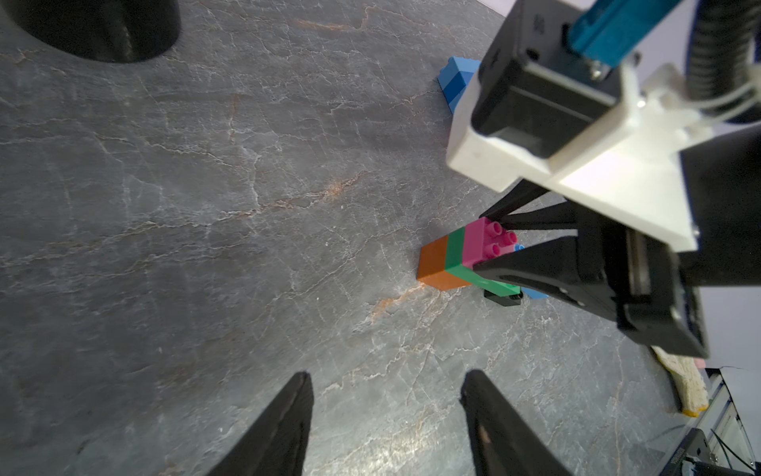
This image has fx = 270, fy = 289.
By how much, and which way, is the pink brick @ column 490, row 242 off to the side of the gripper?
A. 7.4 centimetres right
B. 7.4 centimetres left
A
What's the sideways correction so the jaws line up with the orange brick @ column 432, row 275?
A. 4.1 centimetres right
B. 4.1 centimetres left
A
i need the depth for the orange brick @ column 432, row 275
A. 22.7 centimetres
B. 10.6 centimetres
A
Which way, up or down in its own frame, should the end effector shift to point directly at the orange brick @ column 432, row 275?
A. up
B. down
B
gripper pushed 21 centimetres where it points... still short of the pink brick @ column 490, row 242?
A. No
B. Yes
A
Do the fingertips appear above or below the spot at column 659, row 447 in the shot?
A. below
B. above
B
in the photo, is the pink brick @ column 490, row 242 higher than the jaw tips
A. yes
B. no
A
